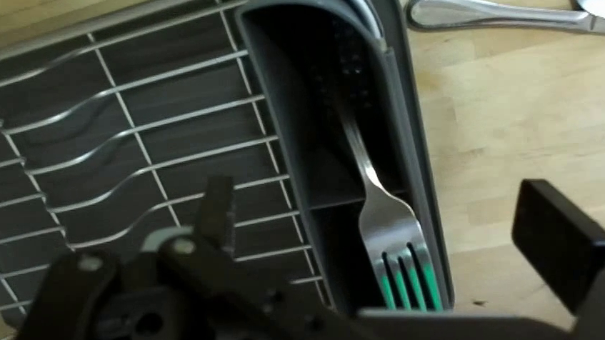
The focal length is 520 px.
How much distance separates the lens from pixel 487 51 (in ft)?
1.196

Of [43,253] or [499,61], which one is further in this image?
[43,253]

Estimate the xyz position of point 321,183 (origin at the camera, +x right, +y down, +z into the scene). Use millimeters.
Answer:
(9, 6, 268)

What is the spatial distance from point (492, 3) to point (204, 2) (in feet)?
0.614

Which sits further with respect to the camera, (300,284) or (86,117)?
(300,284)

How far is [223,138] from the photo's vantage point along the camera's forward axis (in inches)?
13.96

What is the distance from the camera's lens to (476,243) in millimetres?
446

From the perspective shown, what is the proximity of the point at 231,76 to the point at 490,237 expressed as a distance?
0.835 feet

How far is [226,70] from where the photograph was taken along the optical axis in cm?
33.2

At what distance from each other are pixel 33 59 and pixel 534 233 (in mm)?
293

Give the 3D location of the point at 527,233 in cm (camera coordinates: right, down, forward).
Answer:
(6.5, 1.8, 15.7)

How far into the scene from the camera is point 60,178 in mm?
373

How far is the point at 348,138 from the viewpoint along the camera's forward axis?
10.07 inches

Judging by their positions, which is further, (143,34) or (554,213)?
(143,34)

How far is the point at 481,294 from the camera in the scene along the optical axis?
0.473 meters

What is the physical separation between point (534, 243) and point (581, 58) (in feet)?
0.868

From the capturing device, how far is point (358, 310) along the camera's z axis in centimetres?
29.9

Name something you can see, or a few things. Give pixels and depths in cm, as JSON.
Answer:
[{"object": "dishrack", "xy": [163, 97], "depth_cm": 34.2}, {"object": "fork", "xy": [390, 221], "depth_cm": 24.8}]
